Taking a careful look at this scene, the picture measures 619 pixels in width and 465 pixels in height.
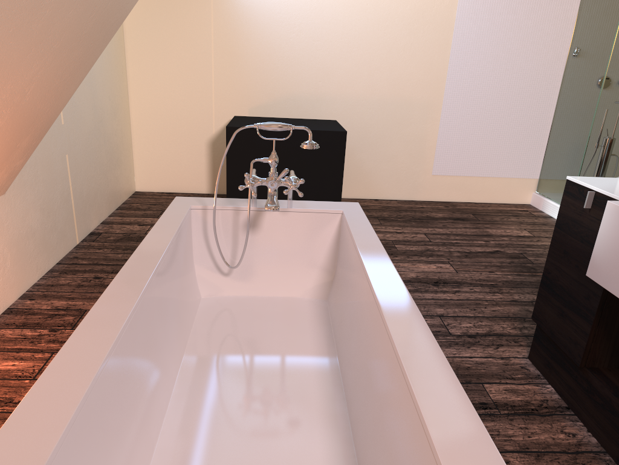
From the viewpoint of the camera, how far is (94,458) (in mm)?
1016

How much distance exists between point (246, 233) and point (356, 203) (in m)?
0.51

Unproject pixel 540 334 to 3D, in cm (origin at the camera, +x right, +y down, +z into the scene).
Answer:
(102, 35, 236)

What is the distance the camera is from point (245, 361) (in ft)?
5.82

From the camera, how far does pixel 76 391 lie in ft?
3.16

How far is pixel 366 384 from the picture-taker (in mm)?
1457

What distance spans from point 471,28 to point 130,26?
2972 millimetres

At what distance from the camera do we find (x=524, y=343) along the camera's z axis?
8.53 feet

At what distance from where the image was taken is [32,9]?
1.54 meters

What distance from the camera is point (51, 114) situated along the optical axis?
2375mm

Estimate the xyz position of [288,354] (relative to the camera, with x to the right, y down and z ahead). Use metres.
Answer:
(-0.07, 0.34, 1.83)

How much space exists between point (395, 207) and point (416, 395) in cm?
408

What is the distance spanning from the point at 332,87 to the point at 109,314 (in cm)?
401

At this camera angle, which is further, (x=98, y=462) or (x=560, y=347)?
(x=560, y=347)

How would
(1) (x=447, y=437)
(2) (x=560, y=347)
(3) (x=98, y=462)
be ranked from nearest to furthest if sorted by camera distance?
(1) (x=447, y=437) < (3) (x=98, y=462) < (2) (x=560, y=347)

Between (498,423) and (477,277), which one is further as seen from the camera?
(477,277)

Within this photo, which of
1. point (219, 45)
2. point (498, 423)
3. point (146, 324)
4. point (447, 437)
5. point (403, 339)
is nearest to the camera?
point (447, 437)

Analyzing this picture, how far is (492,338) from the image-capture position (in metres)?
2.63

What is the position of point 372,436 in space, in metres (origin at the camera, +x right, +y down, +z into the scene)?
(0.15, 0.45, 1.33)

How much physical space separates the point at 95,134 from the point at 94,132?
0.03 m

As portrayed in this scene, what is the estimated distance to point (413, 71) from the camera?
15.9ft

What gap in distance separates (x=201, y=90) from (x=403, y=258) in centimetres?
247

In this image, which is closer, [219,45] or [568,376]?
[568,376]
